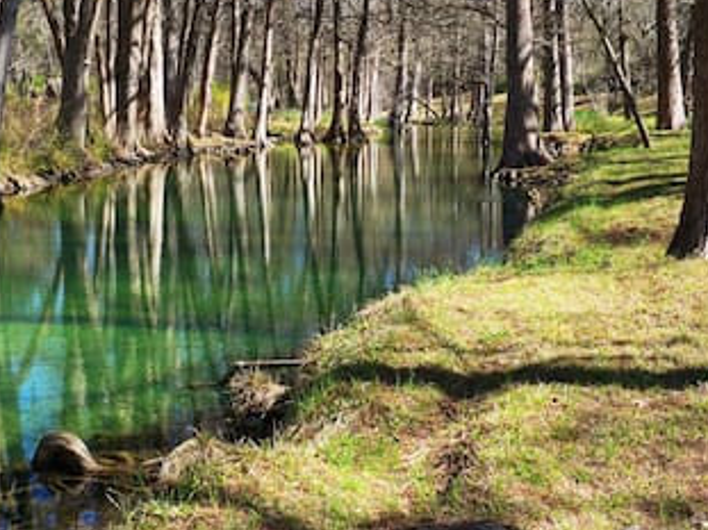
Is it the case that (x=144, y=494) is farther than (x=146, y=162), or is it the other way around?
(x=146, y=162)

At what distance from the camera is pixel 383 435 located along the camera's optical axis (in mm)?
6240

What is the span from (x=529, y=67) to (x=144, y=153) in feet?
36.0

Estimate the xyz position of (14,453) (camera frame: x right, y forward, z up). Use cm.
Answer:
(-204, 710, -114)

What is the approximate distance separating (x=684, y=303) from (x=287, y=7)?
133ft

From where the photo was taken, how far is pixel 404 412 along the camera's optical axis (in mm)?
6518

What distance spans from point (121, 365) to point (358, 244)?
6857 millimetres

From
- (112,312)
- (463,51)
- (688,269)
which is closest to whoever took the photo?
(688,269)

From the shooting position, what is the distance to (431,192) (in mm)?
23553

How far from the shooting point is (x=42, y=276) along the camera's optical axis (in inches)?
529

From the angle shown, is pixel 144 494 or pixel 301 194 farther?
pixel 301 194

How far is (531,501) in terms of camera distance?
524 cm

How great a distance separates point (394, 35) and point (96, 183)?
2833 centimetres

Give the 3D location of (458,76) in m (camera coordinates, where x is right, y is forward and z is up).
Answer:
(5.58, 64.36, 10.17)

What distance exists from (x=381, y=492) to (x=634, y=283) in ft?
12.8

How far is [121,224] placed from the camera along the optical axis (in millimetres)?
18208

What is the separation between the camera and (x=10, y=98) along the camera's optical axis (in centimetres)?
2569

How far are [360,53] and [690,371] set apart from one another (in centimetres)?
3148

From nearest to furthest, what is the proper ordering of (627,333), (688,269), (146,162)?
(627,333) < (688,269) < (146,162)

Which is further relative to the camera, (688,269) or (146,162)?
(146,162)

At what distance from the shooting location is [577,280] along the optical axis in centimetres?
927

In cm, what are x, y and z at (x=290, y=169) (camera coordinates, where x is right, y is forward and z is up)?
(-159, 2945, 237)

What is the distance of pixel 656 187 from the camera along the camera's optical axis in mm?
14690
